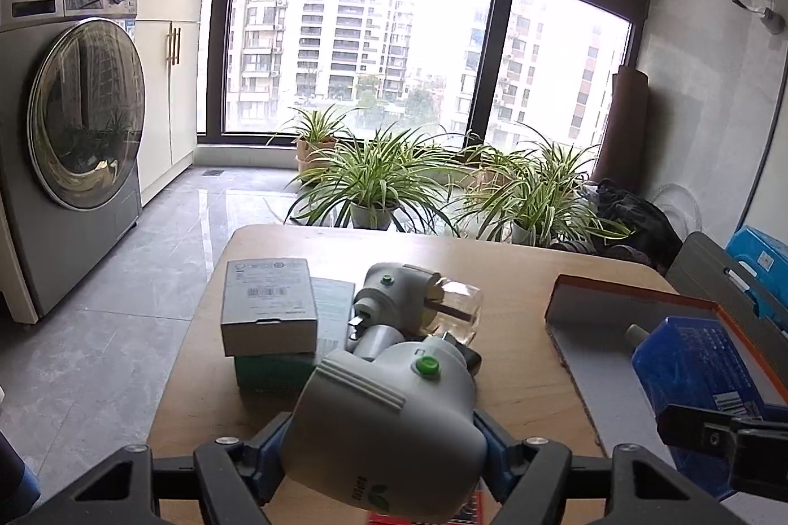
Q1. Going by the image alone, is the green box at [272, 372] on the right or the left of the red card pack?
1: right
2: left
A1. 2

Q2. What depth direction, closer to the camera or farther from it, takes the red card pack to the green box at [272, 372]?
1: closer
2: farther
A2. 2

Q3. When the grey-white plug-in mosquito-repellent heater is the comparison point, does the green box at [272, 372] sit farther from the camera or closer to it?
1: closer
2: farther
A3. 2

Q4. Please say whether the orange-rimmed box lid appears left or right of the green box at [272, 372] in the photo.
1: right
2: left
A4. 1

